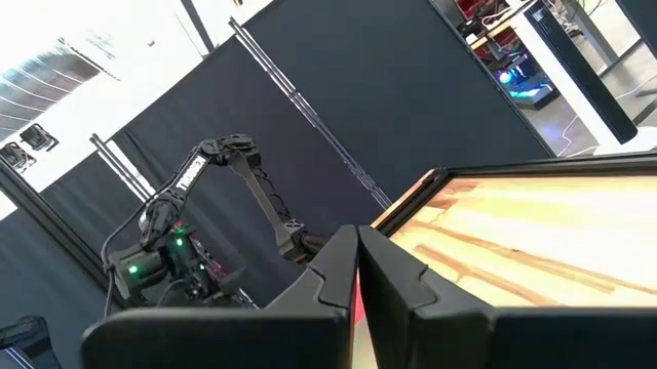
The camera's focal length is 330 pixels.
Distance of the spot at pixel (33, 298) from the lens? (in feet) 4.5
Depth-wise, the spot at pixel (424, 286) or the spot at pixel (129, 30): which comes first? spot at pixel (424, 286)
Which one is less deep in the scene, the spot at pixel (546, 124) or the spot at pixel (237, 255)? spot at pixel (237, 255)
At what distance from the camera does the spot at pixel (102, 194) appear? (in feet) 5.1
